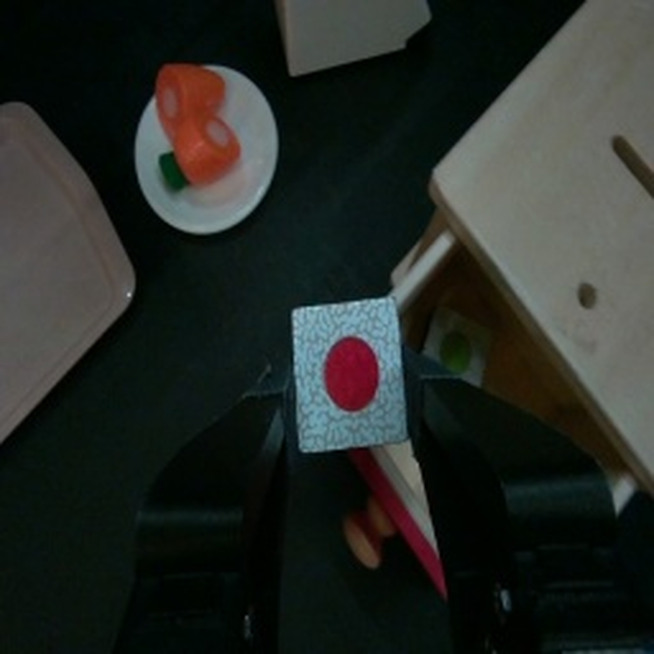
Q1. Quick one: depth of the point at (310, 141)? I need it in mm. Roughly is fine.
A1. 292

Q2. Report the depth difference of the point at (333, 627) with respect to the point at (379, 320). I need it in mm. Roughly is fine.
A2. 107

Q3. Along the viewing direction, how far away is the point at (37, 553)? I need it in mm. Roughly is fine.
A3. 229

Q4. Who is nearer to the camera, the point at (305, 535) or the point at (305, 65)?
A4. point at (305, 535)

